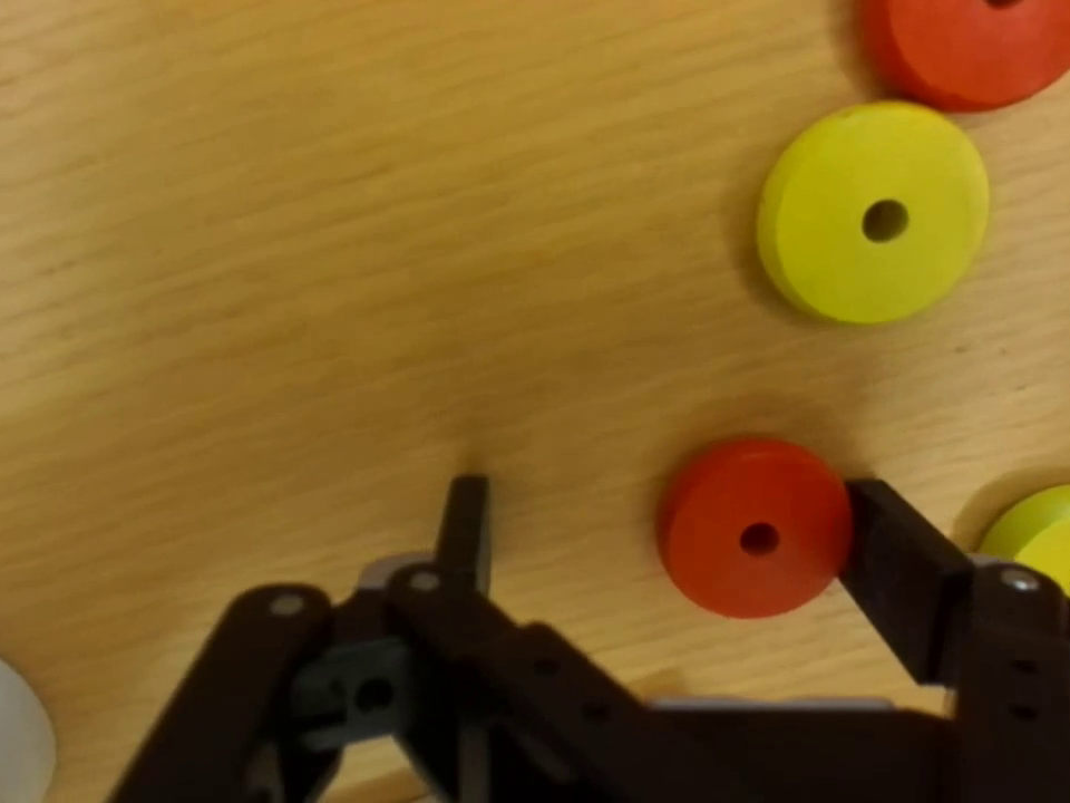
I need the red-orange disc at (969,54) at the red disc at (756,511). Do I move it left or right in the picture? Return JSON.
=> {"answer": "left"}
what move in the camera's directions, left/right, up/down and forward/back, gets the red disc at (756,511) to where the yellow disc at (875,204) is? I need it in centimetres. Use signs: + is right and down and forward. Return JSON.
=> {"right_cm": 1.5, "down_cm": -5.3, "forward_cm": -1.6}
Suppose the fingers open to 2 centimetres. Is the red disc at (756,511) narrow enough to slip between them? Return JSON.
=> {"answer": false}
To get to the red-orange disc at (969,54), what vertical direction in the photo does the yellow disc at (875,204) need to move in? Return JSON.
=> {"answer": "up"}
